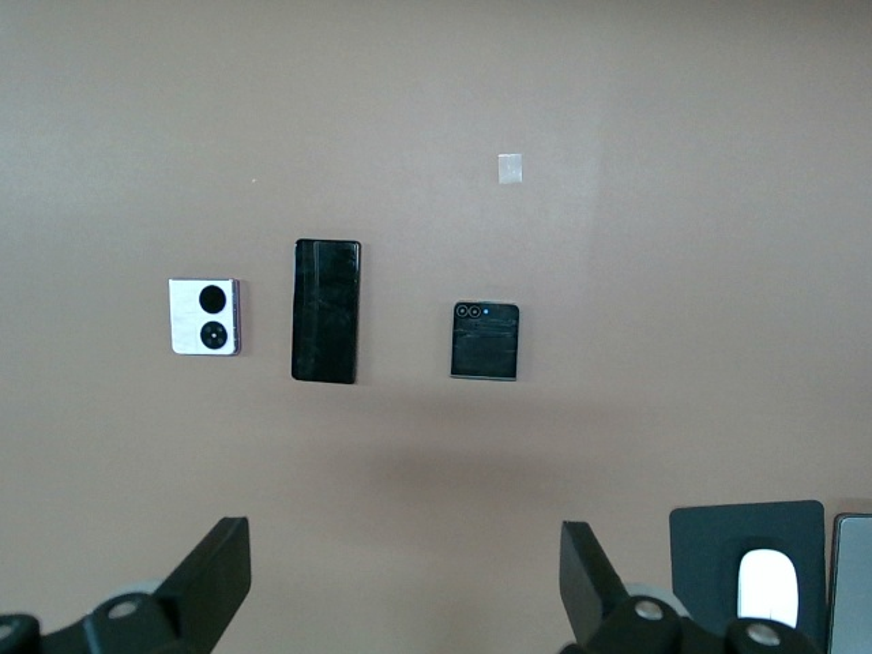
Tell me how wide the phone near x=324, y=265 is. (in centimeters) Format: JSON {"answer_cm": 7.2}
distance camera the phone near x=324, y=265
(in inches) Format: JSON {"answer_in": 22.6}
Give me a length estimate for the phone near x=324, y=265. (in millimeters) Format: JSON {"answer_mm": 155}
